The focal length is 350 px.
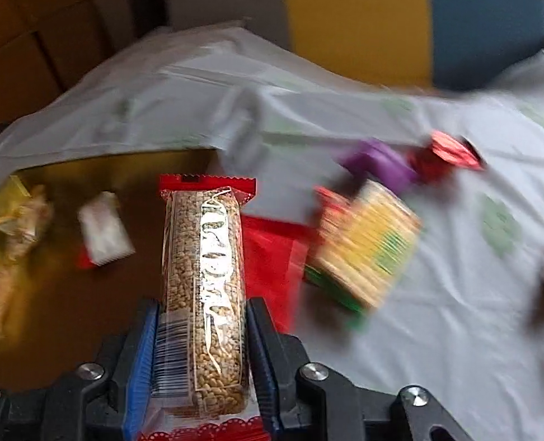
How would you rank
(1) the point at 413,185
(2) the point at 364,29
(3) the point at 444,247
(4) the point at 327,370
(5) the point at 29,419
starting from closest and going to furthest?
(5) the point at 29,419 < (4) the point at 327,370 < (3) the point at 444,247 < (1) the point at 413,185 < (2) the point at 364,29

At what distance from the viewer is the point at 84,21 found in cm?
108.6

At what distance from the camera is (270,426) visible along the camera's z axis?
0.232ft

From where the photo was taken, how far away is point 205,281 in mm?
109

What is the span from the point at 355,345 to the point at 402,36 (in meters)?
0.812

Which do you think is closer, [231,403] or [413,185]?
[231,403]

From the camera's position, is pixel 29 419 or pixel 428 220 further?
pixel 428 220

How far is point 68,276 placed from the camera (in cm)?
25.8

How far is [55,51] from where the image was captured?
0.980 meters

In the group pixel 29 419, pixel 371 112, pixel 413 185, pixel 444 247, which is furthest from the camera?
pixel 371 112

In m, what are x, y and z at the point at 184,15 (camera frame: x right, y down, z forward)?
(-0.230, -0.610, 0.865)

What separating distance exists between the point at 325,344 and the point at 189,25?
0.977m

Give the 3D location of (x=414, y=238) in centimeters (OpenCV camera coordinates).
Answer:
(11.1, 1.4, 24.8)

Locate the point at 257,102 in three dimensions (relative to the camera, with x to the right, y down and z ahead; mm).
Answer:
(-13, -140, 391)

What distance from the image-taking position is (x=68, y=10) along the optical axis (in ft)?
3.249

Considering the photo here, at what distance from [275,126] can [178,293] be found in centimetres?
27.7

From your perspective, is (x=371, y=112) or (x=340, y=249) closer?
(x=340, y=249)

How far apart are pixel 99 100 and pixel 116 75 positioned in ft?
0.587

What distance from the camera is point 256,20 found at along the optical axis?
0.824 m

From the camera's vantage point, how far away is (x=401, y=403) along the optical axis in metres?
0.070

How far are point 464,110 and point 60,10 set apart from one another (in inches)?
53.76

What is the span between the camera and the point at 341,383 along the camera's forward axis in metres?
0.076

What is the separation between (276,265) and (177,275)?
4.75 inches
